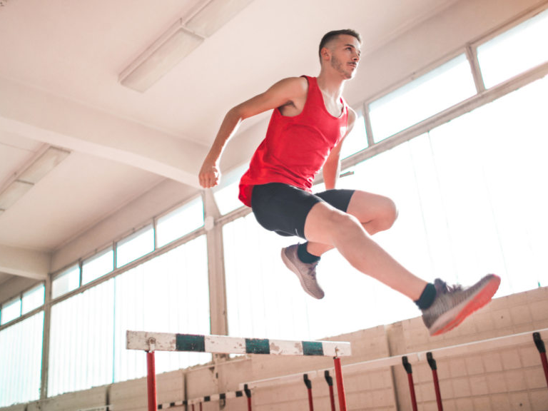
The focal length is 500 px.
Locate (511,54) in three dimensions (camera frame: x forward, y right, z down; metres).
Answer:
(4.53, 2.14, -1.36)

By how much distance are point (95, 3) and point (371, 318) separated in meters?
3.98

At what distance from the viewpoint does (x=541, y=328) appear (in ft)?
12.6

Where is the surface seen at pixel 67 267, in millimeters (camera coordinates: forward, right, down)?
(9902, -4109, 1228)

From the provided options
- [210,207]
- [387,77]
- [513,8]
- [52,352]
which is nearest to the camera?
[513,8]

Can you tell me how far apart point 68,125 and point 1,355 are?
7.93 m

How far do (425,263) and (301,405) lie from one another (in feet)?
6.76

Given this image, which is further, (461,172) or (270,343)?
(461,172)

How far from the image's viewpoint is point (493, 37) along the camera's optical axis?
4612 millimetres

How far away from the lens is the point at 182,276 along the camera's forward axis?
291 inches

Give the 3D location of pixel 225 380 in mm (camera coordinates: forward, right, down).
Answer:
(6323, -611, 2219)

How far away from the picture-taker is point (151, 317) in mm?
7652

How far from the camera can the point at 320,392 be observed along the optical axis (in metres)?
5.17

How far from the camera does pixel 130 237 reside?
8.65 m

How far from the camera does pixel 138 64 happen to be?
5.27 m

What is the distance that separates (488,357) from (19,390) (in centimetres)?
978

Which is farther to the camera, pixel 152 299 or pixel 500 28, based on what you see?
pixel 152 299

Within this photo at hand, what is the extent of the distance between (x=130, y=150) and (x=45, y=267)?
548cm

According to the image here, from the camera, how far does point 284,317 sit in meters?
5.82

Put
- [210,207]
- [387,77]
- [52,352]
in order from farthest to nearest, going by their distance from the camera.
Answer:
[52,352], [210,207], [387,77]

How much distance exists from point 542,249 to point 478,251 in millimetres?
496

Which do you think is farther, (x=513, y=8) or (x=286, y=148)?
(x=513, y=8)

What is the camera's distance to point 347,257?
5.51 feet
